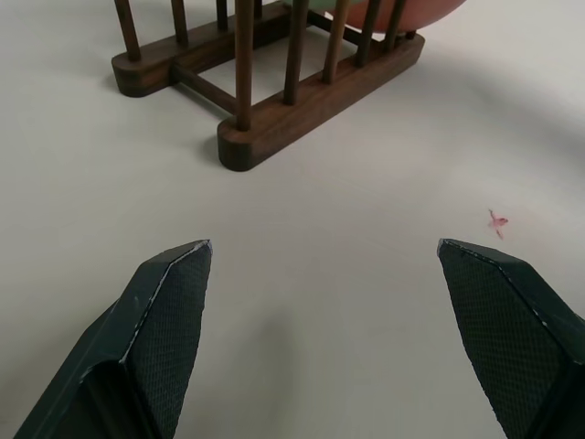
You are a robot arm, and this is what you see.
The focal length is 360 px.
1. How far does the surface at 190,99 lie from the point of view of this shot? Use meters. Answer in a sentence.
Measured from the camera, the surface at 190,99 is 0.233 m away.
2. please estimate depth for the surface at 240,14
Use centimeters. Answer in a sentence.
From the viewpoint of this photo, the surface at 240,14 is 14.6 cm away.
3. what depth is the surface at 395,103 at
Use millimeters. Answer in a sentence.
Measured from the camera, the surface at 395,103 is 259 mm away.
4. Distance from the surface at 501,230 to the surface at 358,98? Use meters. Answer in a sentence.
As the crow flies, the surface at 358,98 to the surface at 501,230 is 0.129 m.
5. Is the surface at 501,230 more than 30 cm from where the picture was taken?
No.
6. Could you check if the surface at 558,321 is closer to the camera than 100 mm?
Yes.
